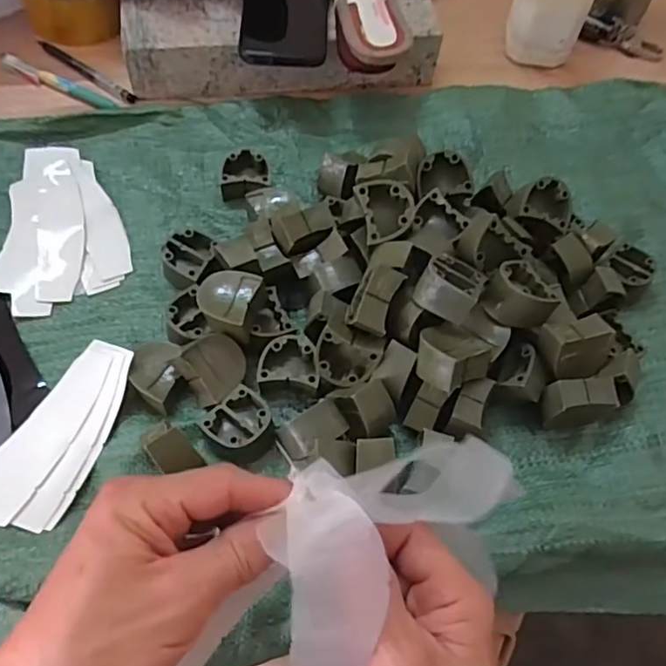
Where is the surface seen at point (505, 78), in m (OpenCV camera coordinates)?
(0.178, -0.256, 0.642)

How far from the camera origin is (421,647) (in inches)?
8.62

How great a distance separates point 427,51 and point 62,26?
0.364m

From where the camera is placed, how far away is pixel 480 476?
0.257 m

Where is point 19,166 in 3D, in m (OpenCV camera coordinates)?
(-0.274, -0.141, 0.529)

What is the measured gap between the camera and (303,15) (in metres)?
0.639

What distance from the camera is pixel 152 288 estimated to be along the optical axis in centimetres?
47.4

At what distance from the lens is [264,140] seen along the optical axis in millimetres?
569

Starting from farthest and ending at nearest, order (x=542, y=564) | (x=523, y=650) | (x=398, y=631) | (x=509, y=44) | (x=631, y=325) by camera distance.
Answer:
(x=523, y=650)
(x=509, y=44)
(x=631, y=325)
(x=542, y=564)
(x=398, y=631)

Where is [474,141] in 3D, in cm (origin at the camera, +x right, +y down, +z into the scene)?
(13.5, -17.6, 58.2)

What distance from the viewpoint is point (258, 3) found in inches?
24.27

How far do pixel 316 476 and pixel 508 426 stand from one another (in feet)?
0.774

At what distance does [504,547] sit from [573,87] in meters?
0.488

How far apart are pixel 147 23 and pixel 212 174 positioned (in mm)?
151

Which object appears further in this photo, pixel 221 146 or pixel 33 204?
pixel 221 146

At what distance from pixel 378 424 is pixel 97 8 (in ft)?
1.655

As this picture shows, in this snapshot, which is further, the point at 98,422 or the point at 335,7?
the point at 335,7

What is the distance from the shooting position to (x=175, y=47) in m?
0.563

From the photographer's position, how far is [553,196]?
1.609ft

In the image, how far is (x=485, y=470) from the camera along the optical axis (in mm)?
257

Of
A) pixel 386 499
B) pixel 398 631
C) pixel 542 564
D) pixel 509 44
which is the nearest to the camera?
pixel 398 631

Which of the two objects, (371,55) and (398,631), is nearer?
(398,631)

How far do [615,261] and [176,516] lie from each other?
1.397ft
